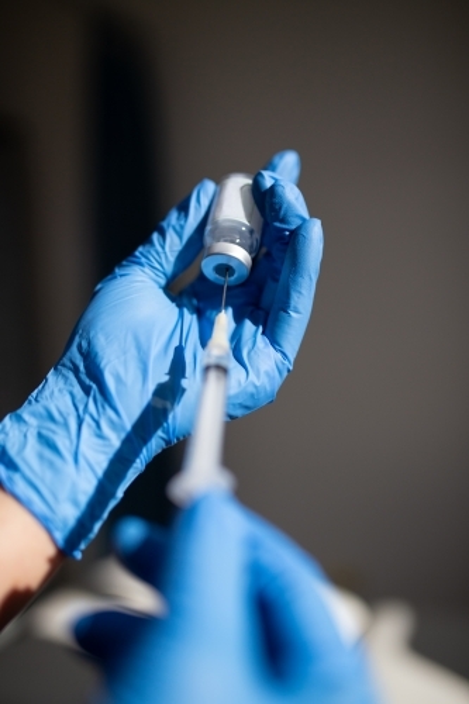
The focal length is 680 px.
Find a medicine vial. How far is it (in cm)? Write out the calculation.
Position in the image: (231, 231)
Endpoints: (223, 283), (240, 173)
Span in the image = √((240 − 223)² + (283 − 173)²) = 111 px
Physical span ≈ 4.8 cm
Distance from the camera = focal length × physical span / span in the image = 680 × 4.8 / 111 = 29.4 cm
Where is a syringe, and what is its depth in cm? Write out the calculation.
Position in the image: (207, 423)
Endpoints: (190, 501), (227, 268)
Span in the image = √((227 − 190)² + (501 − 268)²) = 236 px
Physical span ≈ 7.1 cm
Distance from the camera = focal length × physical span / span in the image = 680 × 7.1 / 236 = 20.5 cm
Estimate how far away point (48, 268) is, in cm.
37.4
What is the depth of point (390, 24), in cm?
33.0
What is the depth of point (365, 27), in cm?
33.2
